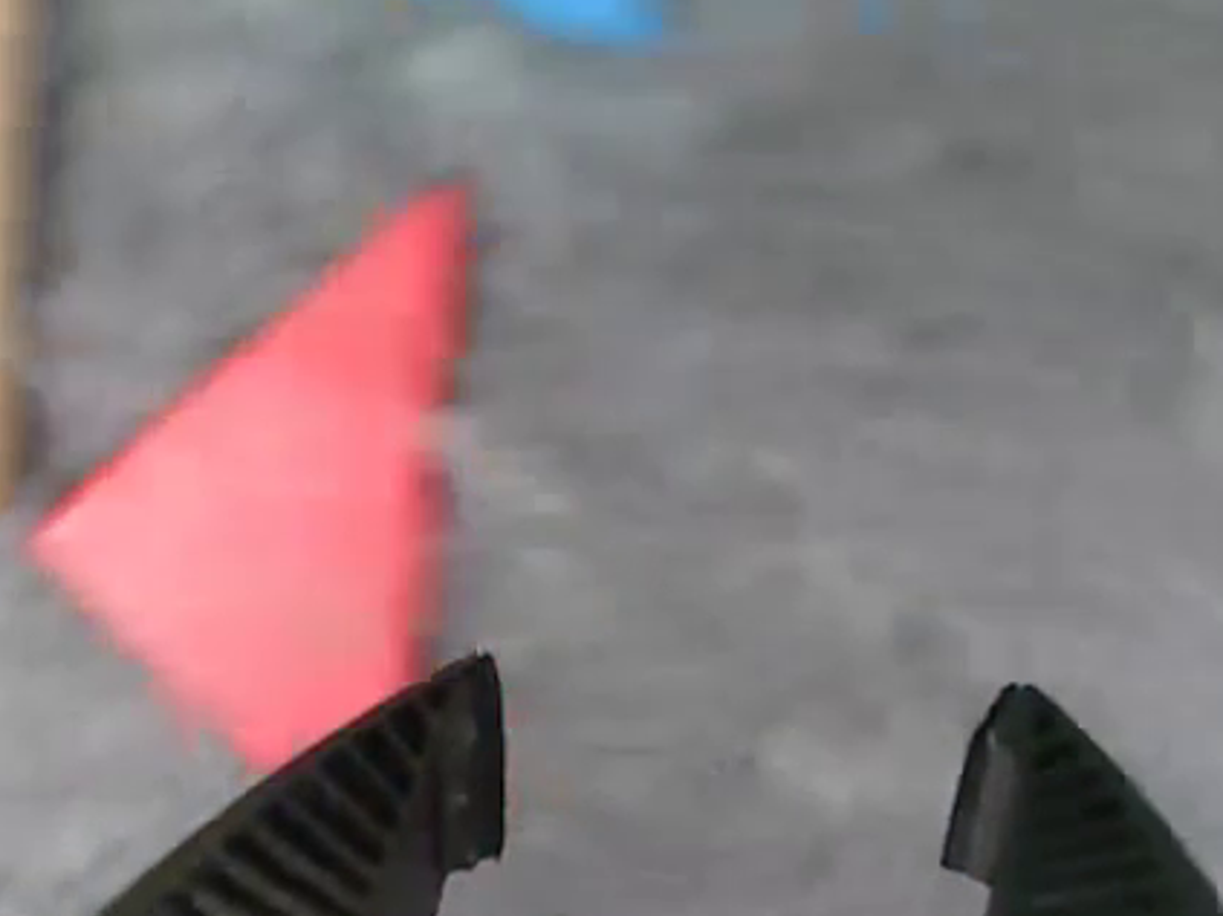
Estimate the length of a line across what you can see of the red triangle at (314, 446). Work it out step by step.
True size ~ 3.9 cm
Opposite edges: (231, 352), (433, 579)
Size in pixels = sqrt((433 - 231)**2 + (579 - 352)**2) = 304 px
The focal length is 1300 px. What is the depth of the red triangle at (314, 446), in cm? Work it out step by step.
Distance = focal length * true size / size in pixels = 1300 * 3.9 / 304 = 16.7 cm
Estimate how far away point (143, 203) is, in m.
0.16
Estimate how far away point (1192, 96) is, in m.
0.16
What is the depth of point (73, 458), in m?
0.17
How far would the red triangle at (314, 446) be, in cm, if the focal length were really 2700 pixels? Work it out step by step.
Distance = focal length * true size / size in pixels = 2700 * 3.9 / 304 = 34.6 cm
